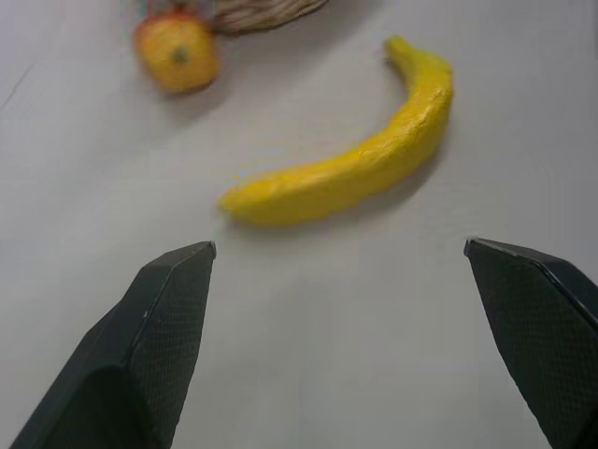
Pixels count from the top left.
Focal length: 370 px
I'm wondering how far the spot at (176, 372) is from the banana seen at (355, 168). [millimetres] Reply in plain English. I'd say 126 millimeters.
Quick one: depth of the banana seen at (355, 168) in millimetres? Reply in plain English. About 172 millimeters from the camera.
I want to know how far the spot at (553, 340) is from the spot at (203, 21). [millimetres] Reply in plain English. They're about 263 millimeters apart.
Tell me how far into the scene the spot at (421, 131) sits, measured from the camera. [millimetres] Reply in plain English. Close to 180 millimeters.
